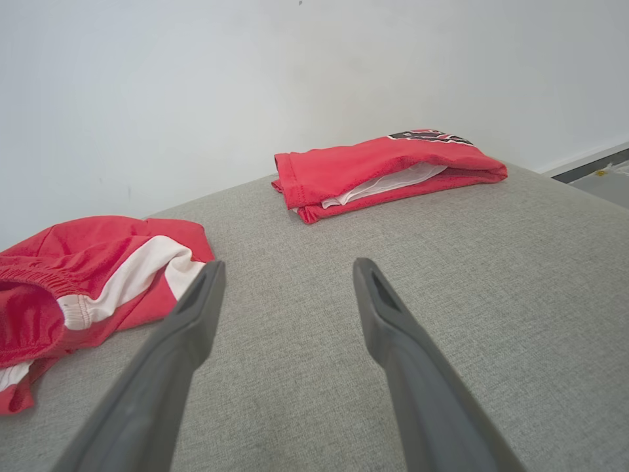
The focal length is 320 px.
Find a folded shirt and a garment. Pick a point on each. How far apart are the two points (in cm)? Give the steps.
Folded shirt: at (385, 167), depth ~ 29.3 cm
Garment: at (44, 275), depth ~ 21.7 cm
Difference across the image ~ 27.5 cm
Depth difference = 29.3 - 21.7 = 7.6 cm
Total distance = sqrt(difference across the image**2 + depth difference**2) = sqrt(27.5**2 + 7.6**2) = 28.5 cm
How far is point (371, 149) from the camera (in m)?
0.340
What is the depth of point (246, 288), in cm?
24.7
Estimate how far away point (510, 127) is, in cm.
69.3
